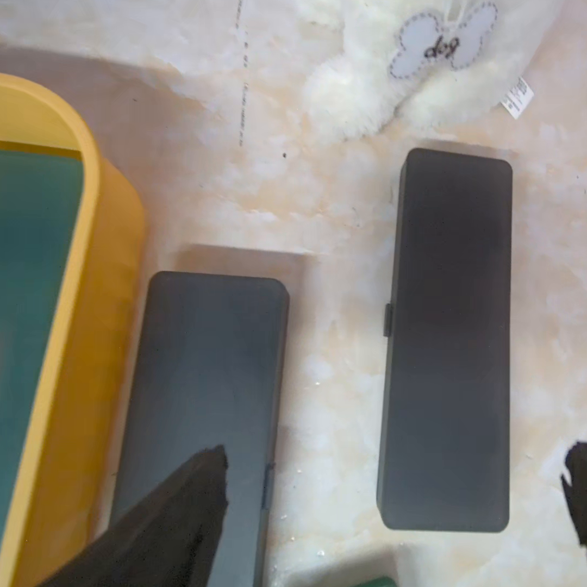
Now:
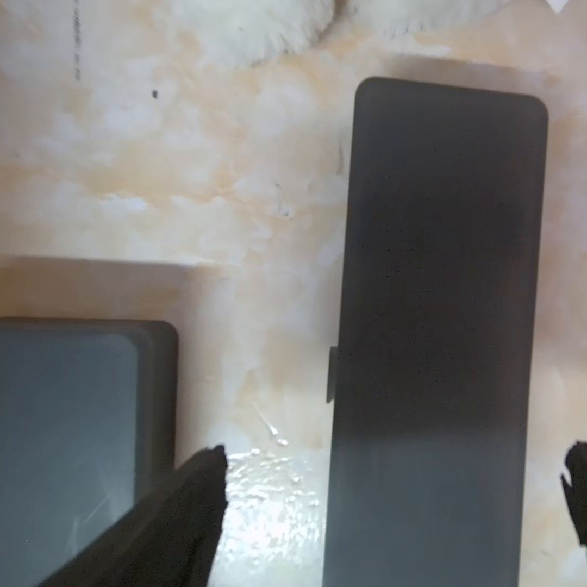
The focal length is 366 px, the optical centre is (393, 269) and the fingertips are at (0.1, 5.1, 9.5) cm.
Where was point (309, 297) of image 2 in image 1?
[371, 275]
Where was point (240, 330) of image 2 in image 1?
[328, 295]
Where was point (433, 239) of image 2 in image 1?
[450, 237]
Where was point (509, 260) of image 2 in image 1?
[493, 249]
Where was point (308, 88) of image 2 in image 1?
[373, 155]
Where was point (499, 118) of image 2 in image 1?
[486, 172]
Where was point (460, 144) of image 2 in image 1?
[464, 185]
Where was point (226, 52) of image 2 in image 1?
[332, 134]
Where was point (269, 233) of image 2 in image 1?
[348, 236]
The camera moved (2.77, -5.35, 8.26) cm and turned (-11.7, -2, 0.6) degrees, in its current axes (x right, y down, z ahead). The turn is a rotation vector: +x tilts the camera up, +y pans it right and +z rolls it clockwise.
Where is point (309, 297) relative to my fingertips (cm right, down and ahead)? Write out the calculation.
Same point in image 1: (371, 275)
Lens distortion: small
Corrected for the turn = (371, 275) rotated by (11.7, 2, -0.6) degrees = (383, 200)
Parallax in y = 200 - 297 = -97 px
Pixels from centre = 200 - 269 = -69 px
Depth = (focal length × move down - pixels from centre × move ahead) / parallax = (366 × (-5.35) - (-69) × 8.26) / (-97) = (-1958.1 - (-569.94)) / (-97) = -1388.16 / (-97) = 14.3 cm
Right of the camera = (x - centre x) × depth / focal length = (309 - 393) × 14.3 / 366 = -3.3 cm
Down from the camera = (y - centre y) × depth / focal length = (297 - 269) × 14.3 / 366 = 1.1 cm
From the fingertips = (right, down, depth) - fingertips = (-3.3, 1.1, 14.3) - (0.1, 5.1, 9.5) = (-3.4, -4.0, 4.8) cm
Would closing now pinch that exact spot? no
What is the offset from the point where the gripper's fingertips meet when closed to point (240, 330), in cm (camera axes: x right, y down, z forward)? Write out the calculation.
Same point in image 1: (328, 295)
Lens distortion: small
Corrected for the turn = (328, 295) rotated by (11.7, 2, -0.6) degrees = (341, 221)
Parallax in y = 221 - 330 = -109 px
Pixels from centre = 221 - 269 = -48 px
Depth = (focal length × move down - pixels from centre × move ahead) / parallax = (366 × (-5.35) - (-48) × 8.26) / (-109) = (-1958.1 - (-396.48)) / (-109) = -1561.62 / (-109) = 14.3 cm
Right of the camera ≈ -6.0 cm
Down from the camera ≈ 2.2 cm
From the fingertips = (right, down, depth) - fingertips = (-6.0, 2.2, 14.3) - (0.1, 5.1, 9.5) = (-6.1, -2.9, 4.8) cm
Would closing now pinch that exact spot? no
